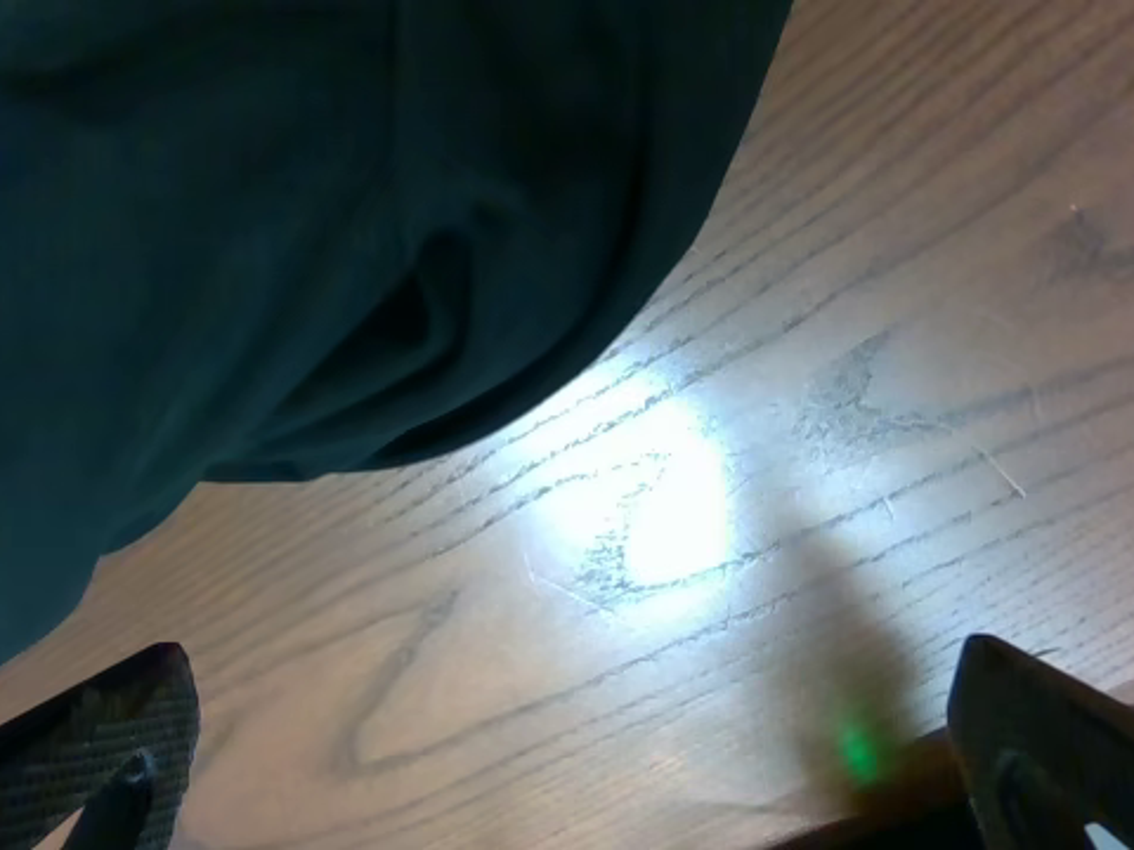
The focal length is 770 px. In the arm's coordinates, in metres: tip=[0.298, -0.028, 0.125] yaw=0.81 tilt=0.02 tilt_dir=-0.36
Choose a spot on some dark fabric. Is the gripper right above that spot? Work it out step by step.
Dark fabric: pixel (251, 237)
Spot straight below the gripper: (566, 340)
Gap right in the picture ~ -0.082 m
Gap up in the picture ~ 0.030 m
Picture right, in the arm's axes = (cos(yaw), sin(yaw)) = (cos(0.81), sin(0.81)) = (0.689, 0.724)
Picture up, in the arm's axes = (-sin(yaw), cos(yaw)) = (-0.724, 0.689)
Move = gap right * picture right + gap up * picture up = -0.082 * (0.689, 0.724) + 0.030 * (-0.724, 0.689) = (-0.078, -0.039) m
Goal = tip + move = (0.298, -0.028) + (-0.078, -0.039) = (0.220, -0.067) m
Length of the move = sqrt((-0.078)**2 + (-0.039)**2) = 0.087 m
Lined up (within 0.02 m)? 0.087 >= 0.02, so no
